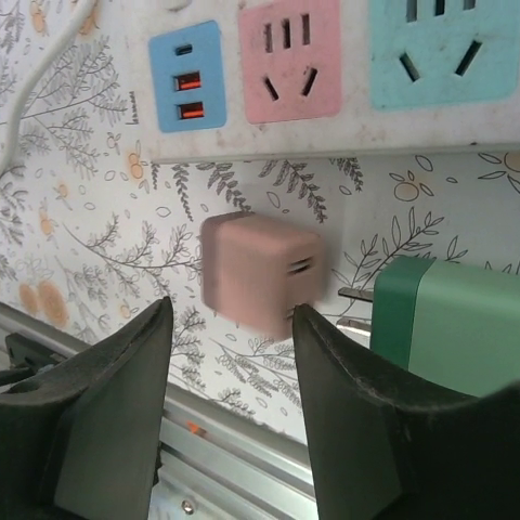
If the left and right halves of the photo were swapped, would the green plug at [463, 325] end up in the right half? -> no
Would the centre of the photo get closer to the green plug at [463, 325] if the green plug at [463, 325] were nudged slightly rightward? -> no
Which of the green plug at [463, 325] or the white power strip at [343, 76] leaves more empty space between itself and the top of the image? -> the green plug
If this image were split down the middle into two tiles, which tile would lack the part of the floral table cover at [83, 217], right or left? -> right
Nudge the white power strip at [343, 76] a little leftward in the picture: are the pink plug at [262, 271] and the white power strip at [343, 76] then closer together or further apart? -> closer together
